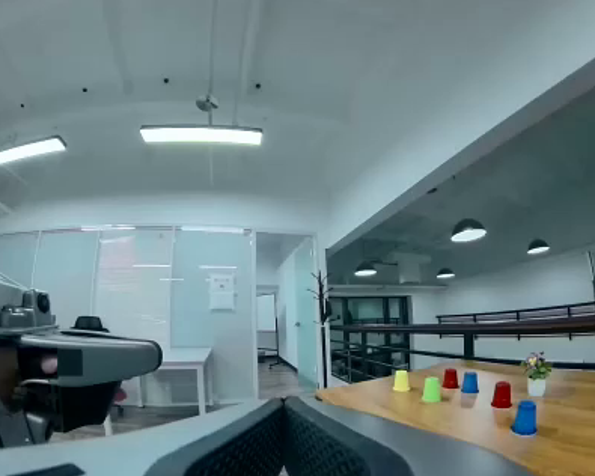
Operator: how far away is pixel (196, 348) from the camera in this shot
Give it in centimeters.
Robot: 234.4 cm
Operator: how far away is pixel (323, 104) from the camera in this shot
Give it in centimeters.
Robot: 279.6 cm
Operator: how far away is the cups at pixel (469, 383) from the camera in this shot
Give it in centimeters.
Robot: 62.6 cm
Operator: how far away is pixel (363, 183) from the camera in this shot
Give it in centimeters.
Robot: 267.0 cm
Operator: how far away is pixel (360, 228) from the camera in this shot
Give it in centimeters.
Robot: 273.6 cm
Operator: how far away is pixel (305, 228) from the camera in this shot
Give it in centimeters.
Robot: 344.9 cm
